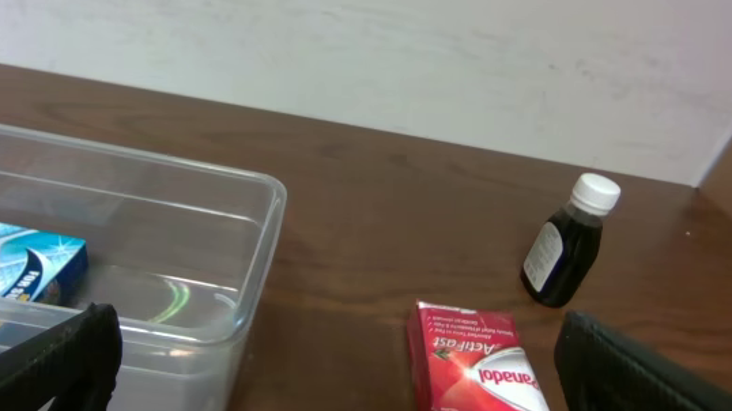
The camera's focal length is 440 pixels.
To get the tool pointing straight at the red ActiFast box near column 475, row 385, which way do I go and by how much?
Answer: Translate 7.7 cm right and 13.6 cm down.
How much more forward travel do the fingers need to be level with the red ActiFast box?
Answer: 10.6 cm along the approach axis.
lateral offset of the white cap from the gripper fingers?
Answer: Roughly 19.1 cm right.
